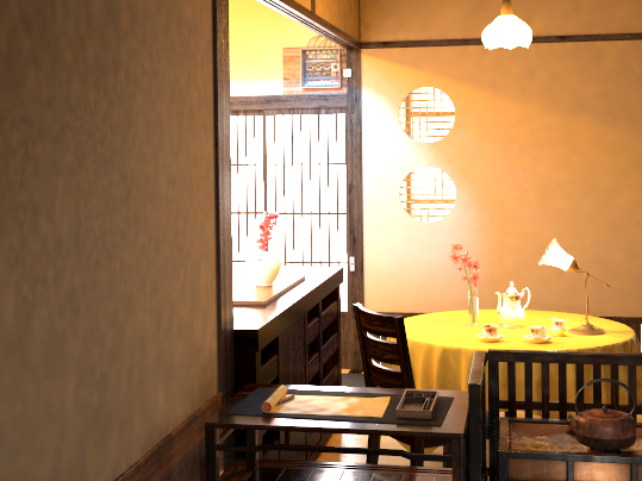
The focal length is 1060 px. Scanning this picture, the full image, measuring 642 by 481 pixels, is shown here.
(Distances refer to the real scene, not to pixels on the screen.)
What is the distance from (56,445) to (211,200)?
5.05 ft

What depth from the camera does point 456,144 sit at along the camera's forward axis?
788cm

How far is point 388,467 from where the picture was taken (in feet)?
14.0

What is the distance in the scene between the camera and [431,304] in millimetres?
8029

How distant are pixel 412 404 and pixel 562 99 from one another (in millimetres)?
4424

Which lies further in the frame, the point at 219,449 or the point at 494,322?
the point at 494,322

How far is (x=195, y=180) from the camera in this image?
12.7 feet

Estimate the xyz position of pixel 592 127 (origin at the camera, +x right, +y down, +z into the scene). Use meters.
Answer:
(1.97, -0.82, 7.70)

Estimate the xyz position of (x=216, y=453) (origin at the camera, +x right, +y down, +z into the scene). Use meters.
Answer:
(-0.36, 0.73, 3.67)

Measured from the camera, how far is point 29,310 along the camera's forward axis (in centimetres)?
255

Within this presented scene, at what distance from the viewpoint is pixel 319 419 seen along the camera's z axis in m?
3.70

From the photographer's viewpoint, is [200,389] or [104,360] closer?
[104,360]

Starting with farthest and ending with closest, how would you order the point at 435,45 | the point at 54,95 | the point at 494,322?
the point at 435,45 > the point at 494,322 > the point at 54,95

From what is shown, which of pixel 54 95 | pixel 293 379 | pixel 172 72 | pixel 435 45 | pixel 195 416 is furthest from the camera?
pixel 435 45

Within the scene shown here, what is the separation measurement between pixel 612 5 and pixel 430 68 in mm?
1378

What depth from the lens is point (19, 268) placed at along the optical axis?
2499 mm

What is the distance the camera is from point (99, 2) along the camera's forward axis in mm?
2949

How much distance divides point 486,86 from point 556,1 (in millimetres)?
791

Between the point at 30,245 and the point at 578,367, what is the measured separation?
2245 mm

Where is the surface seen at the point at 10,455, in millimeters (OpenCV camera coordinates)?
(-723, 498, 2474)

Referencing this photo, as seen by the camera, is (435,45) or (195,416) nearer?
(195,416)

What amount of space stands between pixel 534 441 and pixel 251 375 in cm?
124

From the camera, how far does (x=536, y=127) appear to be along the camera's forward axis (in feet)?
25.5
